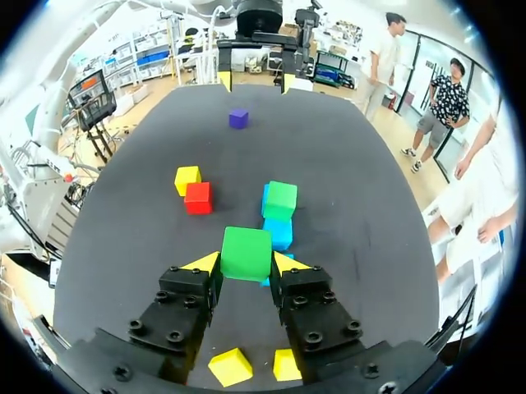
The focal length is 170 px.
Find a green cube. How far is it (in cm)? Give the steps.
Position in the image: (246, 250)
Opposite edges: (221, 250), (271, 258)
Span in pixels = √((271 − 221)² + (258 − 250)²) = 51 px
Physical span ≈ 2.8 cm
Depth = focal length × physical span ÷ span in pixels = 170 × 2.8 ÷ 51 = 9.3 cm
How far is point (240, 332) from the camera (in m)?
0.14
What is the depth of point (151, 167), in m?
0.27
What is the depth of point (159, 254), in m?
0.18
